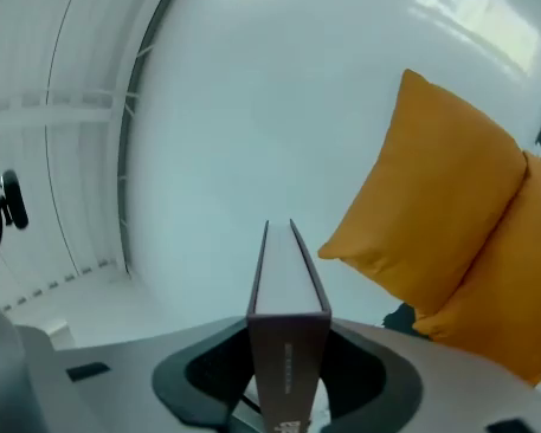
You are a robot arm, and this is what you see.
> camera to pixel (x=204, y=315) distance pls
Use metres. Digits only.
1.018
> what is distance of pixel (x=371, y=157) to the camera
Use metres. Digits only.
0.399
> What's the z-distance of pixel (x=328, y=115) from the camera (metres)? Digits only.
0.431
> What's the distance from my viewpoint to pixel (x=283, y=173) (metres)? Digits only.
0.538
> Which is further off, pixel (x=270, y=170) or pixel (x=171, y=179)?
pixel (x=171, y=179)
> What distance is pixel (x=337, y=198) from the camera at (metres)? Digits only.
0.467
